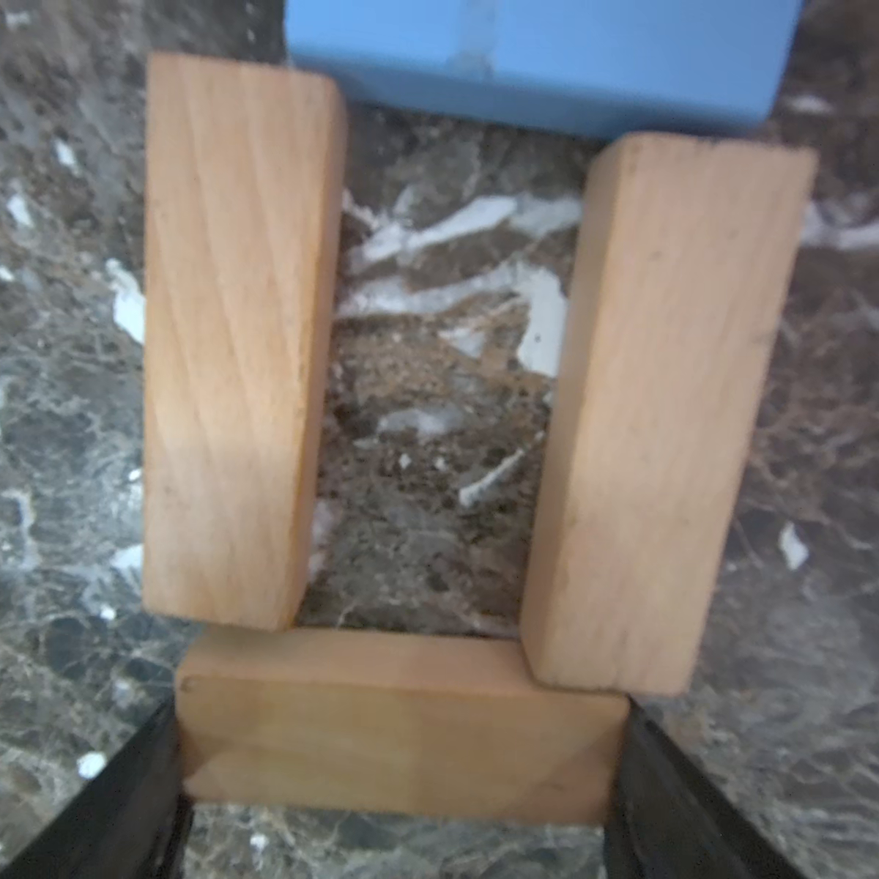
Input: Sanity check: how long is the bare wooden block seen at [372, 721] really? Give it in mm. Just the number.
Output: 75
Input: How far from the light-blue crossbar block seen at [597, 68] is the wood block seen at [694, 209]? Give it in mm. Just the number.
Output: 20
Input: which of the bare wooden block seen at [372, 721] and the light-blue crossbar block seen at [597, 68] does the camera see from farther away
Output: bare wooden block
